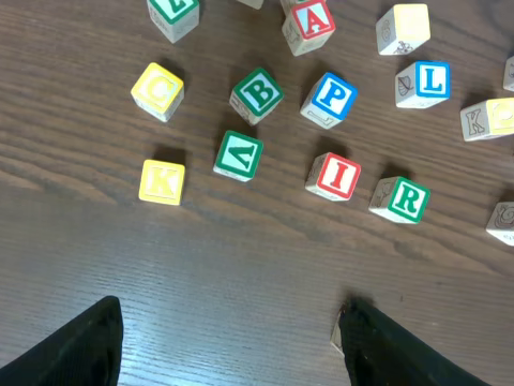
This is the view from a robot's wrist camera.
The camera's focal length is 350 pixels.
1. how much further does the gripper need to advance to be level with the yellow cube near column 159, row 87
Use inches. Roughly is fine.
8
2. how far r the fingers from the red-faced cube near column 335, row 172
Use inches. Roughly is fine.
8
3. The green-faced cube near column 399, row 197, left of the hand or right of it?
right
4. Is the yellow cube near column 159, row 87 left or right of the gripper, and by how much? Use inches. Roughly is fine.
left 2
